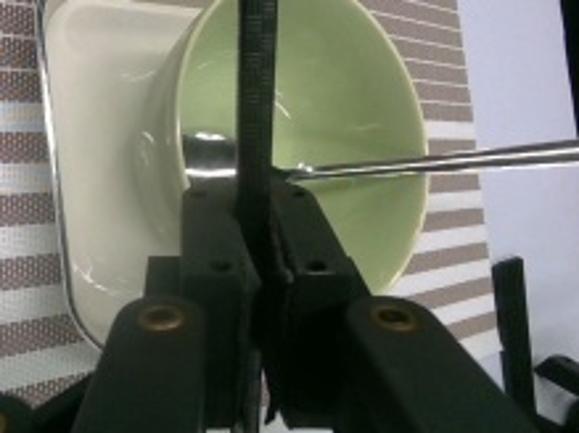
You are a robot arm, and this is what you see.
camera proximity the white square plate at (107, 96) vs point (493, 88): the white square plate at (107, 96)
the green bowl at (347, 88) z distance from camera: 24.9 cm
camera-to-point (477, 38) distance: 41.8 cm
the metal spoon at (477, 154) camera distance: 24.0 cm
